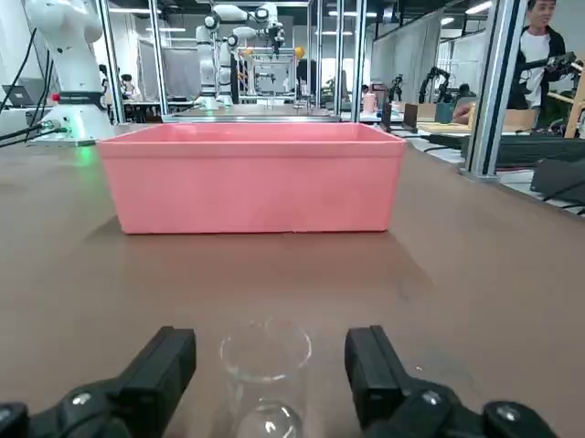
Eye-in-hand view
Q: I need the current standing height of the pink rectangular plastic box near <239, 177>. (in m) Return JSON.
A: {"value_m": 0.101}
